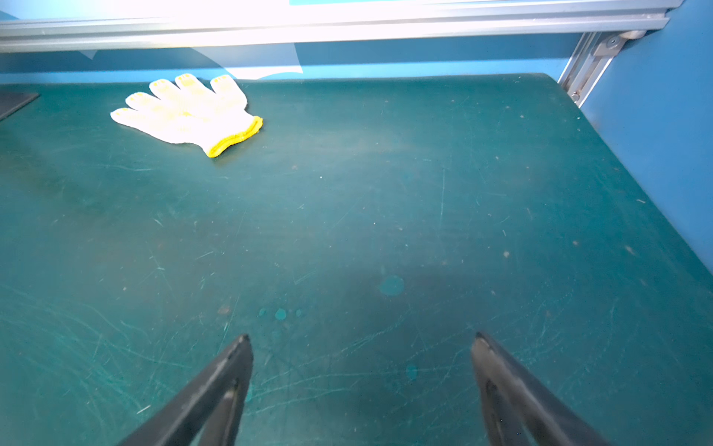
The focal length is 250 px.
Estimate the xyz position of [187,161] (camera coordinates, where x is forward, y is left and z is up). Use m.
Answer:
(0.302, 0.202, 0.063)

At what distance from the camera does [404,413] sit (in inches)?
6.04

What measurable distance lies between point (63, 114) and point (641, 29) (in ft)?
2.60

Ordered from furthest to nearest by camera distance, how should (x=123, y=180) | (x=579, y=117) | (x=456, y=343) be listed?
(x=579, y=117) > (x=123, y=180) > (x=456, y=343)

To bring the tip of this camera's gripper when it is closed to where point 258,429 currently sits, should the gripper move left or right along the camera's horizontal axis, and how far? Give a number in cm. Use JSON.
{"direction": "left", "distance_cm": 6.3}

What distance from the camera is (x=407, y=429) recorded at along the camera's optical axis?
0.15m

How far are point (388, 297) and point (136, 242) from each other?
240 millimetres

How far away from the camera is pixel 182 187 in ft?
0.91

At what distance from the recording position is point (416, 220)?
23.8cm

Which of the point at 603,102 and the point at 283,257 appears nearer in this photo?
the point at 283,257

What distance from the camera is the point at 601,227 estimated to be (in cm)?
22.6

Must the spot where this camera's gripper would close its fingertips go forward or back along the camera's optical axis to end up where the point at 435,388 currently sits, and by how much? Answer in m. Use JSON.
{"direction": "forward", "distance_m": 0.066}

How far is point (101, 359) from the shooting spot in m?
0.18

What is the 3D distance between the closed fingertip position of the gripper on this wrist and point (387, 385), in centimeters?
8.6

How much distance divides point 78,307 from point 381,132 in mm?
330

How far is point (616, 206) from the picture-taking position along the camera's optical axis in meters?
0.24

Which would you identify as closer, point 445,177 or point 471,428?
point 471,428

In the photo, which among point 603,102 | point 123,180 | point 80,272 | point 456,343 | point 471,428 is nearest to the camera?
point 471,428

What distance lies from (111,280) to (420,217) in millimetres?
277

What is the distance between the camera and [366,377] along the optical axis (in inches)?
6.50

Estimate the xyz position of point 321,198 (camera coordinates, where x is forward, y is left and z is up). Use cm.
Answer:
(26.0, 3.4, 1.9)

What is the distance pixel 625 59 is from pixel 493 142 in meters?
0.22

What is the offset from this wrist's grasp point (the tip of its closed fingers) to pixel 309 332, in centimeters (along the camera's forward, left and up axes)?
(8.9, 3.8, -2.7)

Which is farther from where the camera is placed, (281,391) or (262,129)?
(262,129)

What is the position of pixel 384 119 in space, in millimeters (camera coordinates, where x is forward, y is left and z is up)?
(336, -40, 123)

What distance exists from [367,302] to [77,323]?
0.737 ft

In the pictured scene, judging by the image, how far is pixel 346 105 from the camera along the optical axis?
14.24 inches
